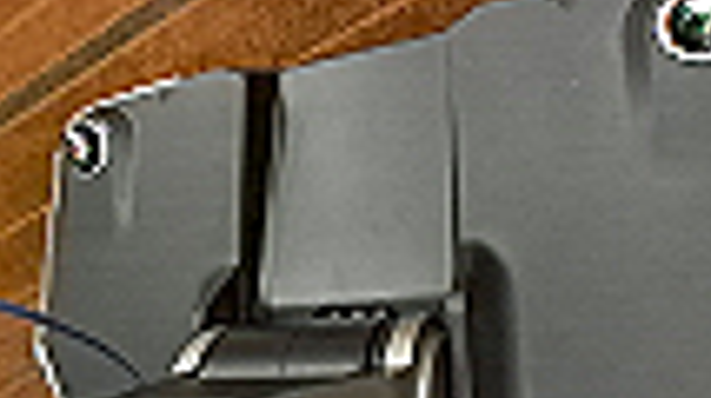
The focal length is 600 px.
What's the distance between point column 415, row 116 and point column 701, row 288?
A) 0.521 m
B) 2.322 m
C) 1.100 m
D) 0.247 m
D) 0.247 m
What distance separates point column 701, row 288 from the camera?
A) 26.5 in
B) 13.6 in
B) 13.6 in
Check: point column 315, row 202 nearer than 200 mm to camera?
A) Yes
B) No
B) No
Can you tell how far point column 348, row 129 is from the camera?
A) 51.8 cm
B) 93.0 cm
A) 51.8 cm
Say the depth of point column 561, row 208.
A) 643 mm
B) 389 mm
B) 389 mm
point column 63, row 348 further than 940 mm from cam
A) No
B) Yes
A) No
